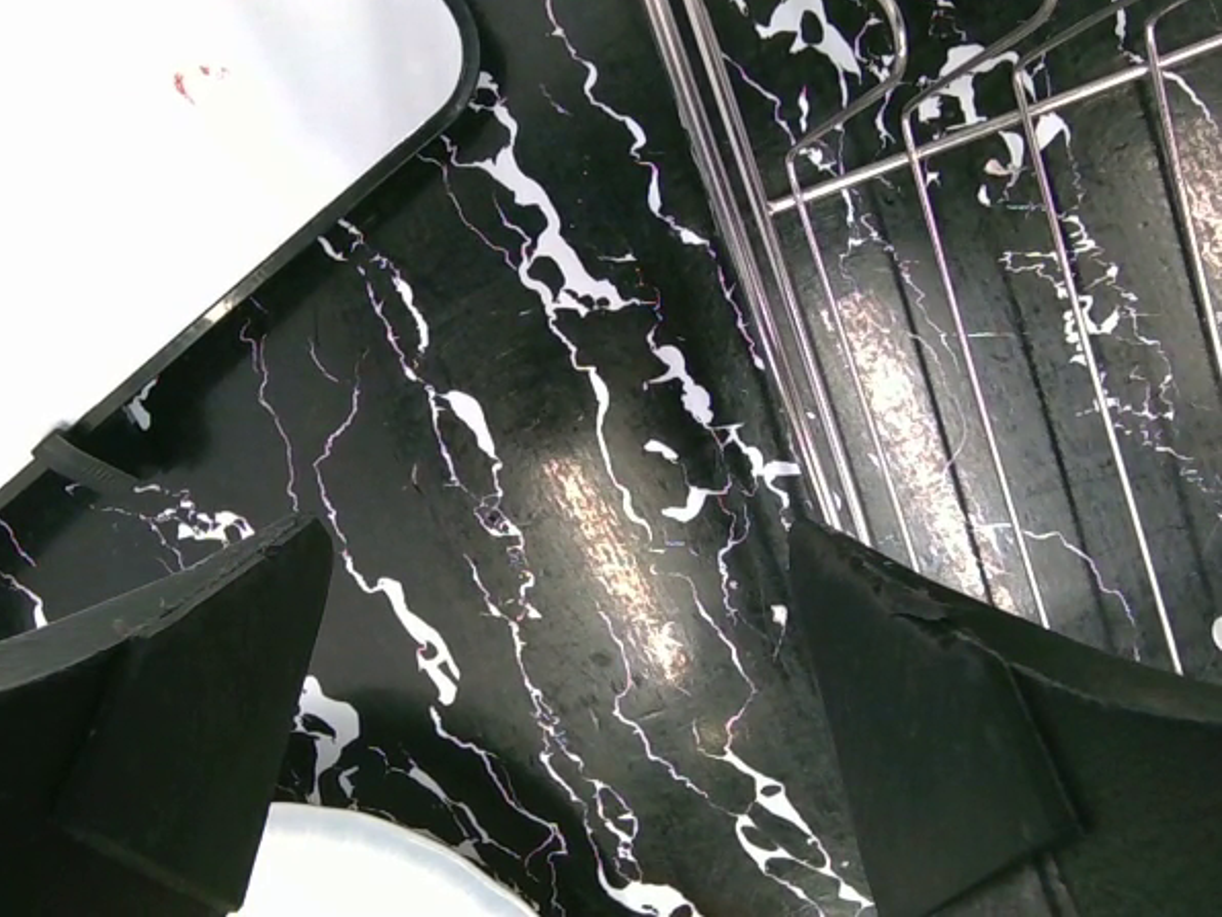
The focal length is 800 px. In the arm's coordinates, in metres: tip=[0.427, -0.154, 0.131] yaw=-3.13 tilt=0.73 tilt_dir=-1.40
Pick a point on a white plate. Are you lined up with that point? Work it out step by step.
White plate: pixel (327, 864)
Spot straight below the gripper: (612, 439)
Offset right in the image ≈ -0.095 m
Offset up in the image ≈ -0.150 m
Image right, in the arm's axes = (cos(yaw), sin(yaw)) = (cos(-3.13), sin(-3.13)) = (-1.000, -0.012)
Image up, in the arm's axes = (-sin(yaw), cos(yaw)) = (0.012, -1.000)
Move = offset right × image right + offset up × image up = -0.095 × (-1.000, -0.012) + (-0.150) × (0.012, -1.000) = (0.093, 0.151) m
Goal = tip + move = (0.427, -0.154) + (0.093, 0.151) = (0.520, -0.003) m
Length of the move = √(0.093² + 0.151²) = 0.177 m
Lined up (within 0.02 m)? 0.177 ≥ 0.02, so no
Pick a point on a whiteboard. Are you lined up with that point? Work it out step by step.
Whiteboard: pixel (144, 105)
Spot straight below the gripper: (612, 439)
Offset right in the image ≈ -0.127 m
Offset up in the image ≈ 0.096 m
Image right, in the arm's axes = (cos(yaw), sin(yaw)) = (cos(-3.13), sin(-3.13)) = (-1.000, -0.012)
Image up, in the arm's axes = (-sin(yaw), cos(yaw)) = (0.012, -1.000)
Move = offset right × image right + offset up × image up = -0.127 × (-1.000, -0.012) + 0.096 × (0.012, -1.000) = (0.128, -0.094) m
Goal = tip + move = (0.427, -0.154) + (0.128, -0.094) = (0.555, -0.248) m
Length of the move = √(0.128² + (-0.094)²) = 0.159 m
Lined up (within 0.02 m)? 0.159 ≥ 0.02, so no
